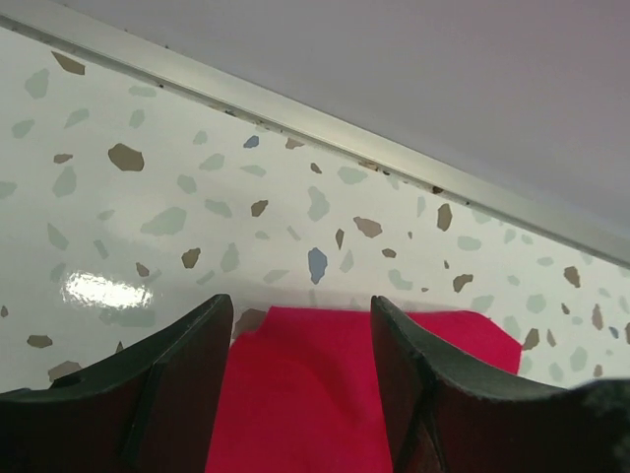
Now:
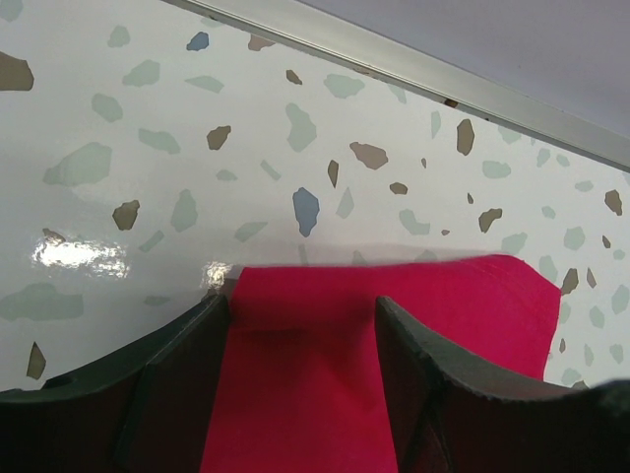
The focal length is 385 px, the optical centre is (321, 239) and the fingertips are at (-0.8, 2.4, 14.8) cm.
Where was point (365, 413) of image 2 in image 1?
[353, 426]
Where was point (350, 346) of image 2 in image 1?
[342, 368]
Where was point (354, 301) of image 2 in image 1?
[347, 334]
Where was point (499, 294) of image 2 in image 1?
[468, 343]
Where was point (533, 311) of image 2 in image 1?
[496, 361]
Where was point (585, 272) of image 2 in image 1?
[545, 333]
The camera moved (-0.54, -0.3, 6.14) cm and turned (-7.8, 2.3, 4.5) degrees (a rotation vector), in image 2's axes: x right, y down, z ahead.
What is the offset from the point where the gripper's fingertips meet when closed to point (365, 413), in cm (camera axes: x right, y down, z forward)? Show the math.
Match in image 1: (353, 426)
Lens distortion: small
With the camera's turn undone = (353, 426) rotated by (7.8, -2.3, -4.5) degrees = (348, 362)
Parallax in y = 362 - 413 = -51 px
Pixels from centre = 362 - 239 = 123 px
Depth = (focal length * move down - pixels from centre * move ahead) / parallax = (385 * (-0.3) - 123 * 6.14) / (-51) = (-115.5 - 755.22) / (-51) = -870.72 / (-51) = 17.1 cm
Right of the camera = (x - centre x) * depth / focal length = (365 - 321) * 17.1 / 385 = 2.0 cm
Down from the camera = (y - centre y) * depth / focal length = (413 - 239) * 17.1 / 385 = 7.7 cm
Offset = (right, down, depth) - fingertips = (2.0, 7.7, 17.1) - (-0.8, 2.4, 14.8) = (2.8, 5.3, 2.3) cm
Is that point where the fingertips would close? no
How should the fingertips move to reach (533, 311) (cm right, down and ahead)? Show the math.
Match in image 1: (496, 361)
Lens distortion: small
With the camera's turn undone = (496, 361) rotated by (7.8, -2.3, -4.5) degrees = (479, 291)
Parallax in x = 479 - 533 = -54 px
Pixels from centre = 479 - 321 = 158 px
Depth = (focal length * move right - pixels from centre * move ahead) / parallax = (385 * (-0.54) - 158 * 6.14) / (-54) = (-207.9 - 970.12) / (-54) = -1178.02 / (-54) = 21.8 cm
Right of the camera = (x - centre x) * depth / focal length = (533 - 321) * 21.8 / 385 = 12.0 cm
Down from the camera = (y - centre y) * depth / focal length = (311 - 239) * 21.8 / 385 = 4.1 cm
Offset = (right, down, depth) - fingertips = (12.0, 4.1, 21.8) - (-0.8, 2.4, 14.8) = (12.8, 1.7, 7.0) cm
Is that point where the fingertips would close? no
